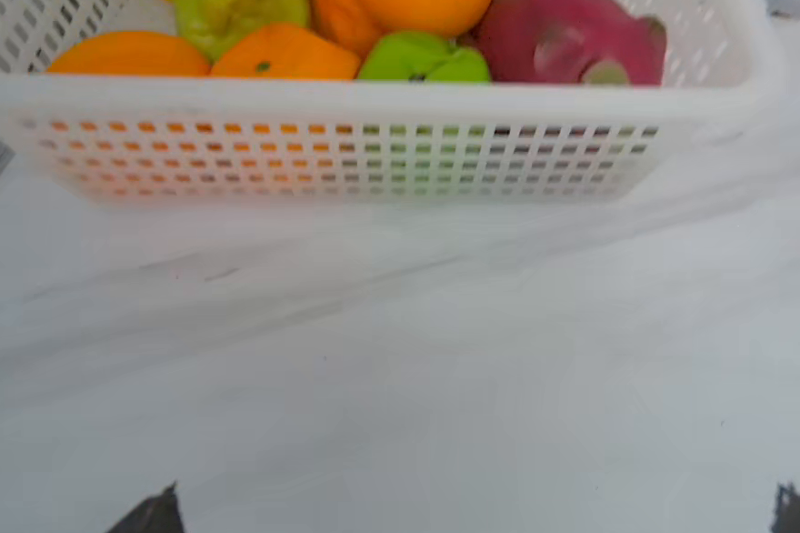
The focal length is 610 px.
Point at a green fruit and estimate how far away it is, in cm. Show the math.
Position in the image: (412, 56)
Edges: (368, 55), (482, 58)
Apparent span = √((482 − 368)² + (58 − 55)²) = 114 px
Real span ≈ 5.2 cm
Distance = focal length × real span / apparent span = 610 × 5.2 / 114 = 27.8 cm
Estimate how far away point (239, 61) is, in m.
0.272
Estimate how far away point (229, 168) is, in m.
0.265
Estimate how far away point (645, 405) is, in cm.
26.3
